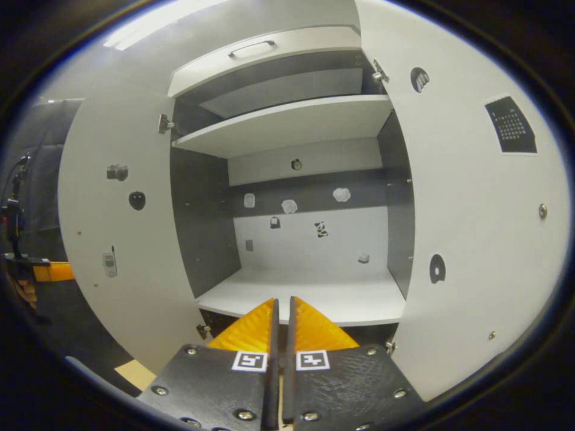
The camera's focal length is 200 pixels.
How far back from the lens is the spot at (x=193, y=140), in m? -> 0.381
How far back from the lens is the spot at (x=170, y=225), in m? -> 0.367
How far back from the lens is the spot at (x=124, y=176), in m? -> 0.253
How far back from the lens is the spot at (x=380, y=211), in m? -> 0.503
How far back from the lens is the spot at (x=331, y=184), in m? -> 0.534
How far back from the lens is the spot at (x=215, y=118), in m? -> 0.524
